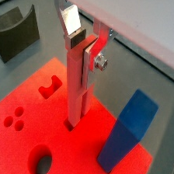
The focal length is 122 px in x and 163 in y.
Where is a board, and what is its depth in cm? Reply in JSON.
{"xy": [67, 151], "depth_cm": 18.2}
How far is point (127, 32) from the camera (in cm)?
6.7
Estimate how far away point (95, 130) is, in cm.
19.7
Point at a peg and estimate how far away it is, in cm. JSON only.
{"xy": [128, 132], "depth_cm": 9.4}
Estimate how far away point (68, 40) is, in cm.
12.7
